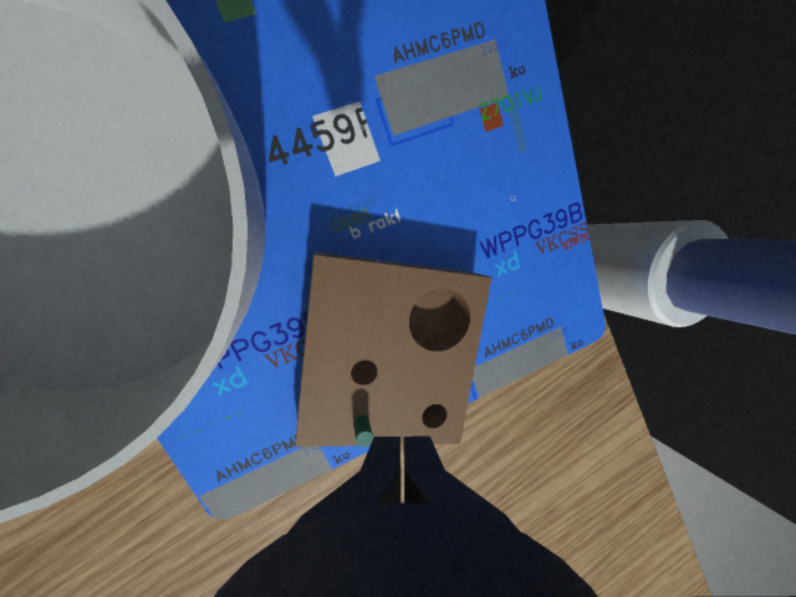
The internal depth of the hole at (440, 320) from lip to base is 23 mm.
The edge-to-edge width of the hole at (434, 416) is 19 mm.
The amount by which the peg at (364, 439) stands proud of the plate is 18 mm.
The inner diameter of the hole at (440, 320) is 43 mm.
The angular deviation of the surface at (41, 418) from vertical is 7 degrees.
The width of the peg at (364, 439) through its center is 11 mm.
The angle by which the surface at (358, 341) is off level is 0 degrees.
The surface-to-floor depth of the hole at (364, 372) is 13 mm.
